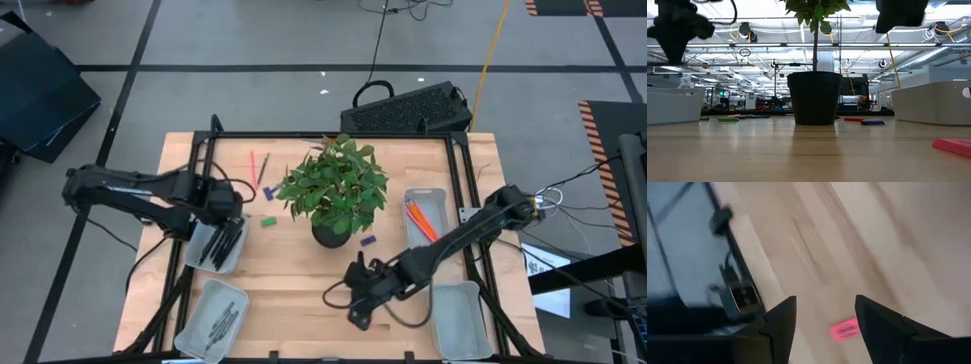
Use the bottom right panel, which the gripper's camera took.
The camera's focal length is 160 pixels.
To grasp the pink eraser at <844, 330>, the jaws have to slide right.
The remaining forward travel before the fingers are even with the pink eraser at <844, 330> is 8.1 centimeters.
